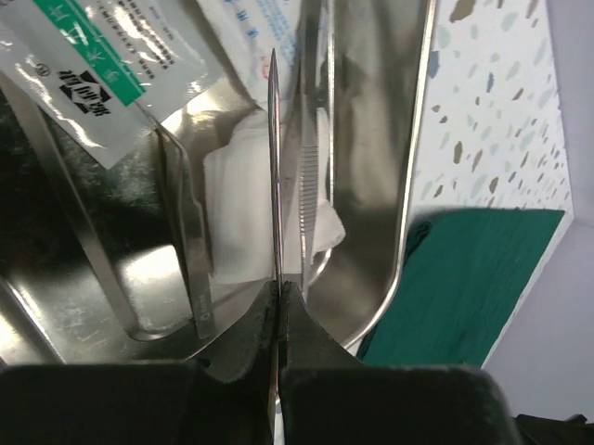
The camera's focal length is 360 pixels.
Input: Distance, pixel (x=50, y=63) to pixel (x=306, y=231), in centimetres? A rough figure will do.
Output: 11
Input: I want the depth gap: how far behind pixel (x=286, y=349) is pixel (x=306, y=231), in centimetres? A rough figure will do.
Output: 8
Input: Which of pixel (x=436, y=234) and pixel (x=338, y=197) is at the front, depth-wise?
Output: pixel (x=338, y=197)
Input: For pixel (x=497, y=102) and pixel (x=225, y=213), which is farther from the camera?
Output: pixel (x=497, y=102)
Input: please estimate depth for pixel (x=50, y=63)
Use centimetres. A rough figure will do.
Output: 9
